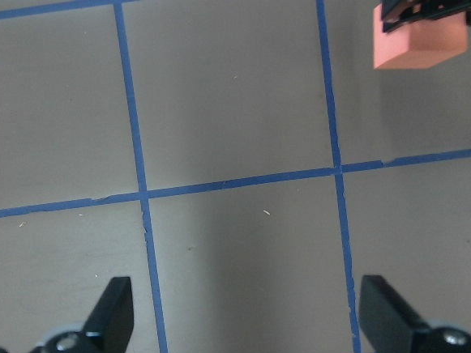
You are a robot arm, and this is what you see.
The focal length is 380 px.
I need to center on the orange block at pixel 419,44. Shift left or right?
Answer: right
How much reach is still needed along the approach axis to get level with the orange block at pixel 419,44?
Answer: ~188 millimeters
